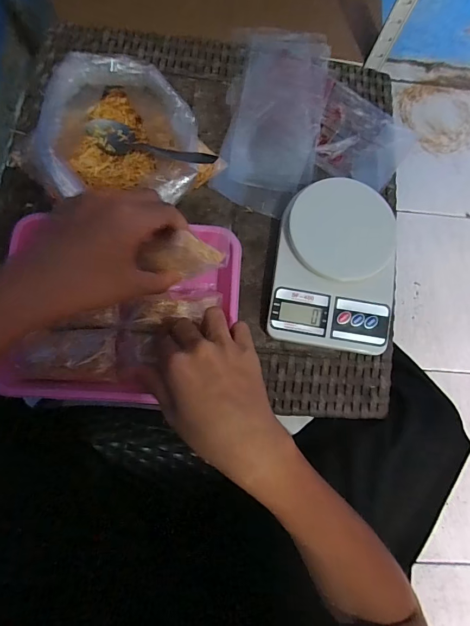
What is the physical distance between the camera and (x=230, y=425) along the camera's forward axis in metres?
0.25

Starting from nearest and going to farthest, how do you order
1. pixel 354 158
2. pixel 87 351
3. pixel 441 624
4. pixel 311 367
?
pixel 87 351, pixel 311 367, pixel 354 158, pixel 441 624

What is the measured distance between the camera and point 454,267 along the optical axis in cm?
88.0

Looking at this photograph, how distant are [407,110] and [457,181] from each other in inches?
9.09

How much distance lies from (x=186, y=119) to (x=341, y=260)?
8.27 inches

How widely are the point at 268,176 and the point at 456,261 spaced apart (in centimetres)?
67.4

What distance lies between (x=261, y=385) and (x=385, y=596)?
7.78 inches

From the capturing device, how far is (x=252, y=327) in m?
0.39

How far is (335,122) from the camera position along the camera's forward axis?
0.46 meters

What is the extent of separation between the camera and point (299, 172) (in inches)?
16.93

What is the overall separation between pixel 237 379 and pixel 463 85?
1191mm

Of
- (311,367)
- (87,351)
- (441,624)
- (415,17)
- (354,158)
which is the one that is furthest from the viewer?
(415,17)

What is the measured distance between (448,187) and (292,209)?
0.75 m

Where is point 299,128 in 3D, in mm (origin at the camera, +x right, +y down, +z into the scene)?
(76, -217, 436)

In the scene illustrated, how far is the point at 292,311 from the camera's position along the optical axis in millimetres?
384

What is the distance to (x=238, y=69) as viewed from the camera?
459mm

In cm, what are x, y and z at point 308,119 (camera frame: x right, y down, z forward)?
(8.6, -22.8, 43.5)

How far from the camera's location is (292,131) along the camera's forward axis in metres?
0.43

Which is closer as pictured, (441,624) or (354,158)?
(354,158)

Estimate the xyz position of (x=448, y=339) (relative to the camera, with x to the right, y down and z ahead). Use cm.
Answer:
(49.7, 6.3, 86.3)

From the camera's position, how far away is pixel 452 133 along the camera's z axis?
3.208 ft

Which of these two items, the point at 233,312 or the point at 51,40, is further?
the point at 51,40

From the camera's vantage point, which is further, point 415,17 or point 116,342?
point 415,17
